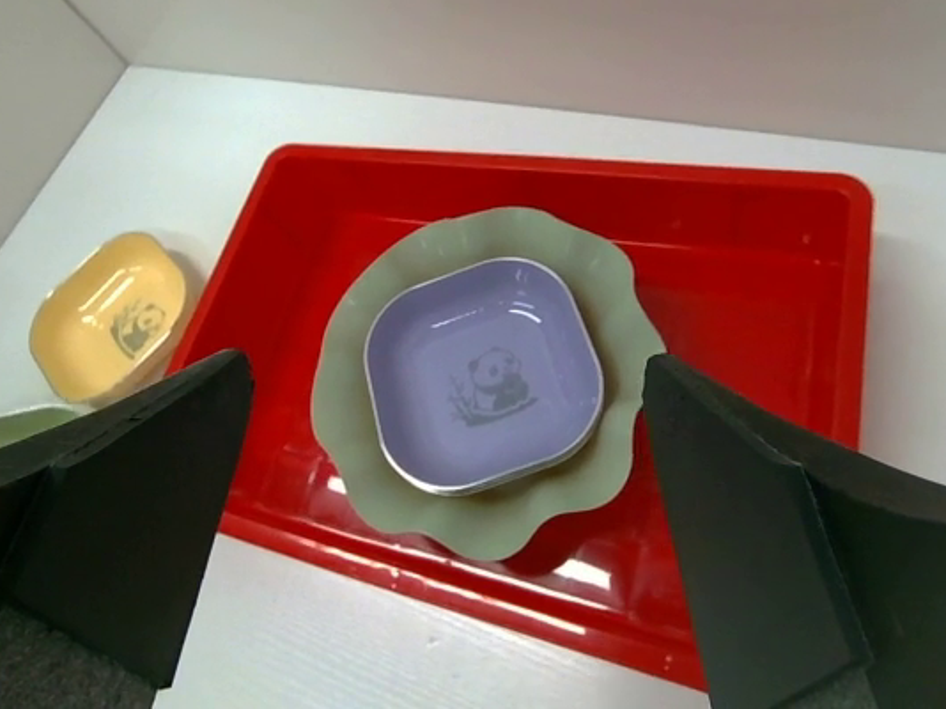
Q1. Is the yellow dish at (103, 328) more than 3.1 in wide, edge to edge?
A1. yep

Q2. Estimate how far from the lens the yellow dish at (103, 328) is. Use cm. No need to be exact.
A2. 63

